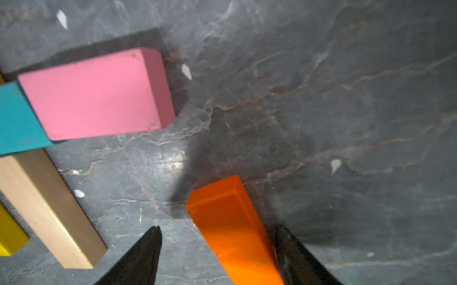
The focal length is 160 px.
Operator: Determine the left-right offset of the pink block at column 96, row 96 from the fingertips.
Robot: left: 0.052m
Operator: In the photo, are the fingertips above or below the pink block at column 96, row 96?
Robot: below
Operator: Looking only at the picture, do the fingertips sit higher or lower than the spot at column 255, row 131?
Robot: lower
